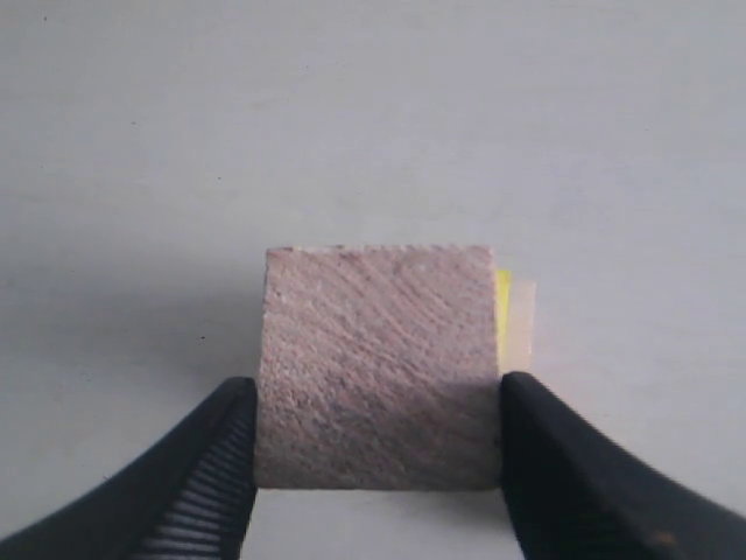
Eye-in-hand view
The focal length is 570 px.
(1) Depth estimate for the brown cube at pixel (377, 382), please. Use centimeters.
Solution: Roughly 12.1 centimeters.
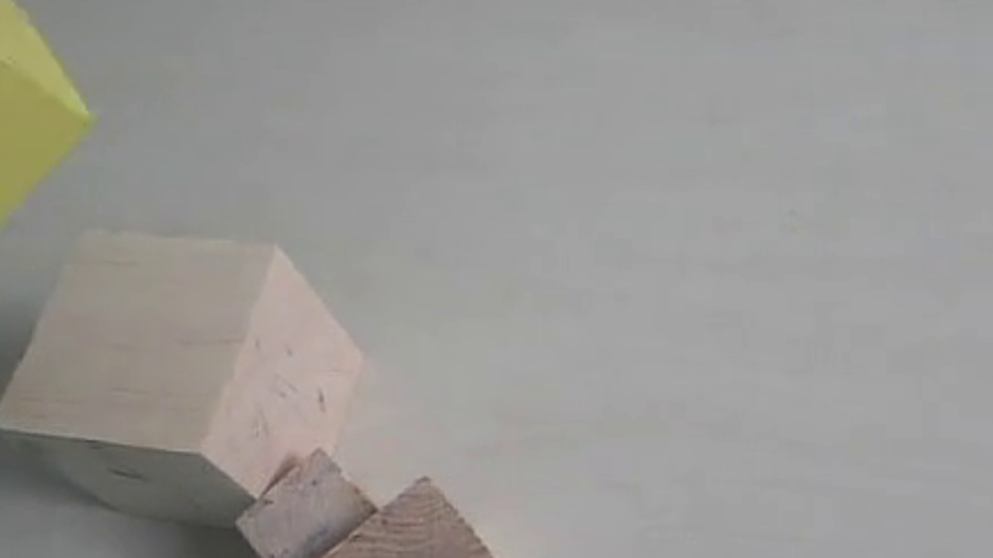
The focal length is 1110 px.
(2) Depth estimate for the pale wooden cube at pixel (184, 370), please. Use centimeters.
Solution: Roughly 36.1 centimeters.
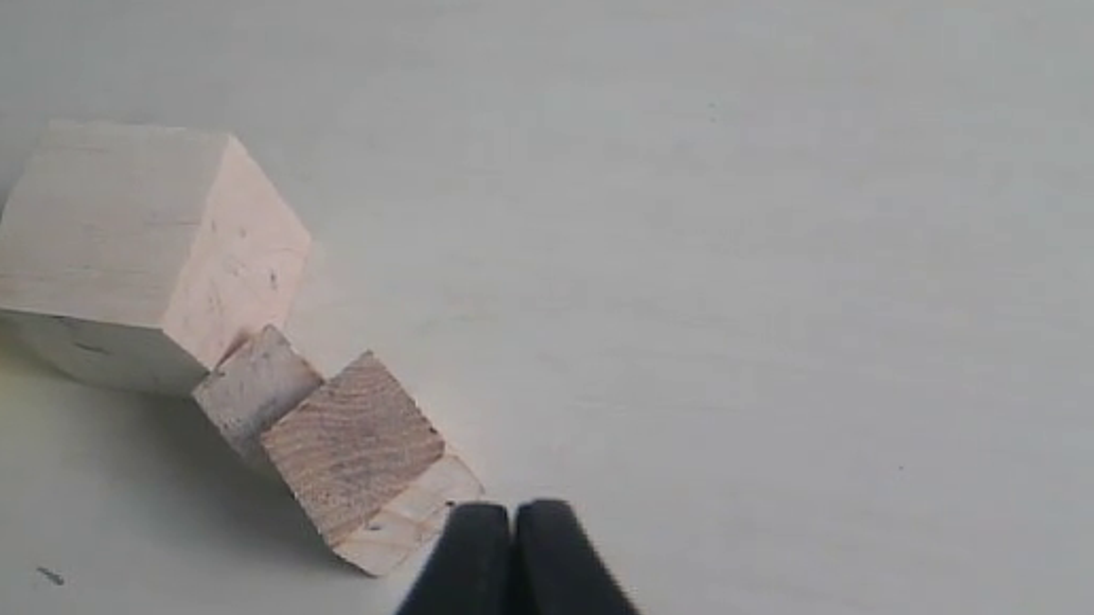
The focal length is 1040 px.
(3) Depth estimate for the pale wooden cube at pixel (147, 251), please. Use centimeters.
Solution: Roughly 36.0 centimeters.
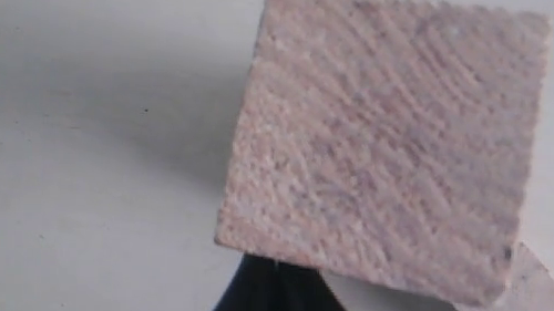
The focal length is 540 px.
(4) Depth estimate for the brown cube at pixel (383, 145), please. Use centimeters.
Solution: Roughly 9.4 centimeters.
